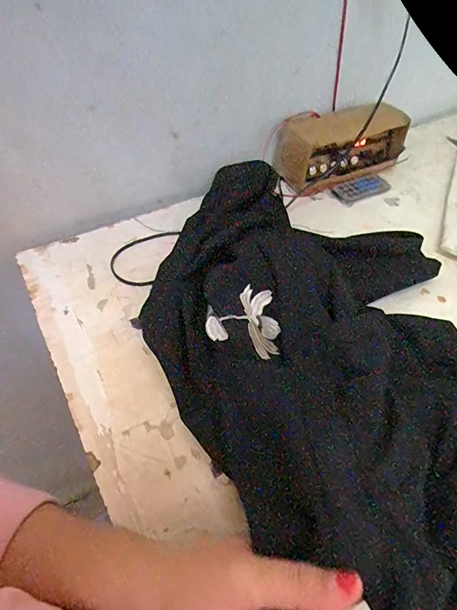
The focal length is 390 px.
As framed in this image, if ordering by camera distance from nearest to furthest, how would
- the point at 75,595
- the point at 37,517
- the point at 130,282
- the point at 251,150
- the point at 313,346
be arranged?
the point at 75,595 → the point at 37,517 → the point at 313,346 → the point at 130,282 → the point at 251,150

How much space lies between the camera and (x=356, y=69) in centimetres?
55.6

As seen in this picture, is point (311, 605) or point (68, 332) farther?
point (68, 332)

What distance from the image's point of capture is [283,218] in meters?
0.49

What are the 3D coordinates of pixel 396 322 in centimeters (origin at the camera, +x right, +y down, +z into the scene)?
(16.7, 1.8, 38.5)

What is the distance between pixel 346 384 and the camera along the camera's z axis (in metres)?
0.34

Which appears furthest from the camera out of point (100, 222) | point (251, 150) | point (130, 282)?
point (251, 150)

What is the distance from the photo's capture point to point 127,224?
19.95 inches

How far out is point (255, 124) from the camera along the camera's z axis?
1.803 ft

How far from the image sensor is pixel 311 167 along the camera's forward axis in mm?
542

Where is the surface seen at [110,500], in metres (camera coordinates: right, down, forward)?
(-0.090, 0.150, 0.298)

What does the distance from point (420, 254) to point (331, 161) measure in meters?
0.20

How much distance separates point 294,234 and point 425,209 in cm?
20.7

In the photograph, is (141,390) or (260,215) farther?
(260,215)

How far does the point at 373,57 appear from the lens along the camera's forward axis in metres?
0.56

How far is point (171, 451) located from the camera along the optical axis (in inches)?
12.73

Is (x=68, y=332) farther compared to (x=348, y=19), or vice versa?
(x=348, y=19)

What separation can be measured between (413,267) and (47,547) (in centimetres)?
42.0

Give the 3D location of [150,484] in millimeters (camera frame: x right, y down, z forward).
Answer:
(-61, 140, 305)

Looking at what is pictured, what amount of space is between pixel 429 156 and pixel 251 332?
48.2 centimetres

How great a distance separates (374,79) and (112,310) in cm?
51.1

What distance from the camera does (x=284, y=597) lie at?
18.3 centimetres

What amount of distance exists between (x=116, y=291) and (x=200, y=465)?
0.718ft
